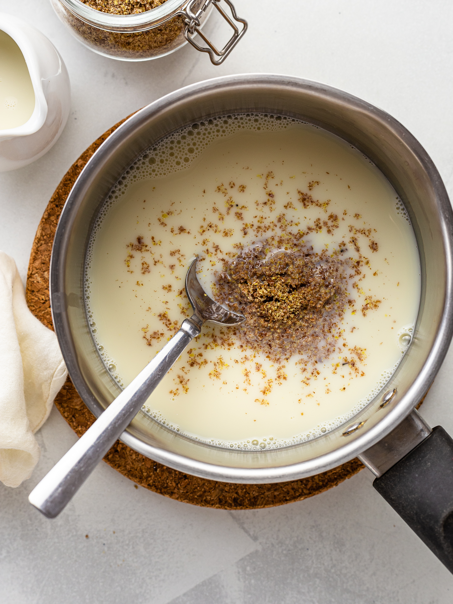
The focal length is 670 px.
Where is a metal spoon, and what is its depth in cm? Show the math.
Pixel: (126, 404)
Opposite edges: (39, 509), (211, 301)
Span in pixels = √((211 - 39)² + (509 - 301)²) = 270 px
Physical span ≈ 11.1 cm
Depth = focal length × physical span / span in pixels = 670 × 11.1 / 270 = 27.5 cm
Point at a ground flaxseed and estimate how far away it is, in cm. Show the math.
Pixel: (287, 299)
Opposite edges: (220, 274), (341, 320)
Span in pixels = √((341 - 220)² + (320 - 274)²) = 129 px
Physical span ≈ 6.6 cm
Depth = focal length × physical span / span in pixels = 670 × 6.6 / 129 = 34.3 cm
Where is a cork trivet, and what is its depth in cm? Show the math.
Pixel: (120, 450)
Opposite edges: (32, 247), (238, 507)
Span in pixels = √((238 - 32)² + (507 - 247)²) = 332 px
Physical span ≈ 17.1 cm
Depth = focal length × physical span / span in pixels = 670 × 17.1 / 332 = 34.5 cm
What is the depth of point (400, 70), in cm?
35.4
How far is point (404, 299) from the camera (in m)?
0.348
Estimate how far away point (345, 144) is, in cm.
34.4
